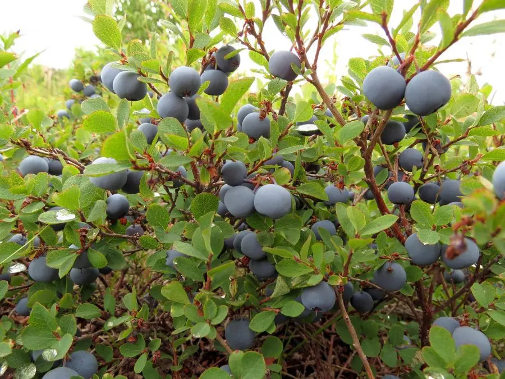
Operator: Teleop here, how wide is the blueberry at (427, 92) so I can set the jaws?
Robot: 1cm.
